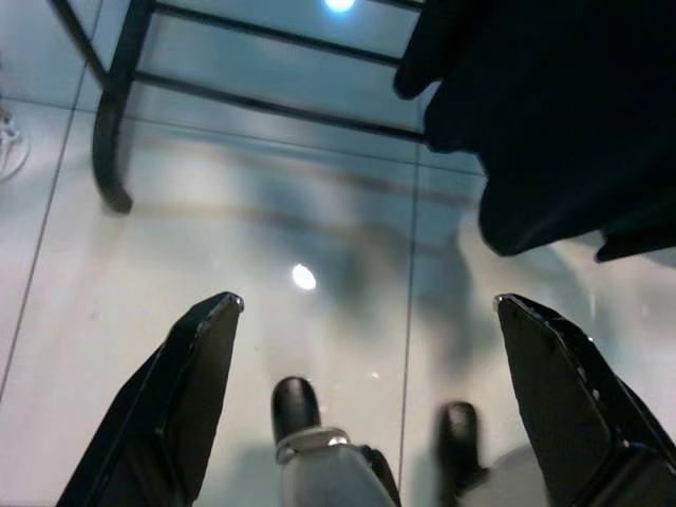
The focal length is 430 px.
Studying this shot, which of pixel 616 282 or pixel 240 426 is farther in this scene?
pixel 616 282

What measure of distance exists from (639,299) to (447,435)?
1.523 ft

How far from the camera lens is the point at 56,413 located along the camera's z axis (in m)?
0.564

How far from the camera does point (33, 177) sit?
23.78 inches

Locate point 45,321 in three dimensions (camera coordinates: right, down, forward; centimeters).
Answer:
(-39.9, 9.8, 57.9)

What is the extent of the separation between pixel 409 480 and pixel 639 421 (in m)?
0.629

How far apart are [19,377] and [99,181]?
285 mm

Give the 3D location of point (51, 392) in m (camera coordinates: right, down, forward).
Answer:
(-0.384, 0.190, 0.567)

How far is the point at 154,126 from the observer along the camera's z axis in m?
0.642

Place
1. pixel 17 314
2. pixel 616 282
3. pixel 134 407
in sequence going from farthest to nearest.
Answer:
pixel 616 282, pixel 17 314, pixel 134 407

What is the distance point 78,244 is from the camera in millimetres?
600

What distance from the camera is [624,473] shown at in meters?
0.066

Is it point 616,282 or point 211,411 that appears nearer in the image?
point 211,411

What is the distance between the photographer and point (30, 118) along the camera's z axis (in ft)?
2.017

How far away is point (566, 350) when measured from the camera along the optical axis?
8.2cm

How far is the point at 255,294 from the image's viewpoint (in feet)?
2.079

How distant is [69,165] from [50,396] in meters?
0.322

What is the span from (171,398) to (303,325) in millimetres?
571

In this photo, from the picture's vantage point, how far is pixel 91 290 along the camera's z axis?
1.948 ft

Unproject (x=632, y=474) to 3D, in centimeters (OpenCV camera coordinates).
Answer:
(4.5, 3.5, 6.5)

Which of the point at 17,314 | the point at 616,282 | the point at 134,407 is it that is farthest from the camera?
the point at 616,282

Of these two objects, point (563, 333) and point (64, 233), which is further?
point (64, 233)

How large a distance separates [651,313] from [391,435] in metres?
0.552
